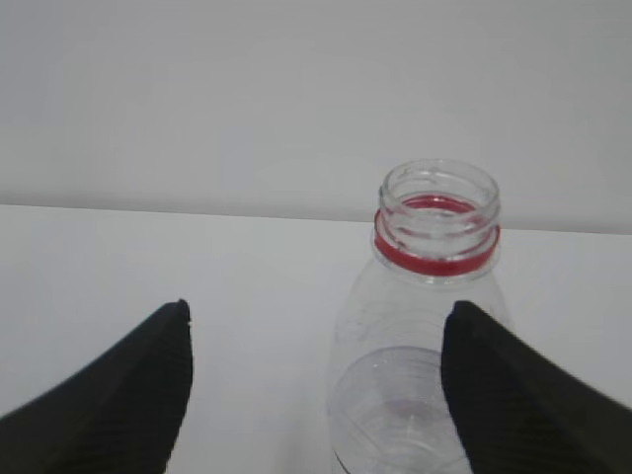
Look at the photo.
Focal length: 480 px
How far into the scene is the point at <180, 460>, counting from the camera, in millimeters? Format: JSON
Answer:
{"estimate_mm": 284}
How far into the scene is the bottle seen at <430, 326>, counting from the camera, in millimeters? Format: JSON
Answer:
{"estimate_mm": 124}
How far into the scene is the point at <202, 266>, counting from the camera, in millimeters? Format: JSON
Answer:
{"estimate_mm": 418}
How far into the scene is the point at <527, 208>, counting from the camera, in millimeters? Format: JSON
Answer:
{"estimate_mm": 454}
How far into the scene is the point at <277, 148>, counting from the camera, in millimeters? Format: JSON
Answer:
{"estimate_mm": 448}
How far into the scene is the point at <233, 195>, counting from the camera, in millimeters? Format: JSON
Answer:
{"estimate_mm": 488}
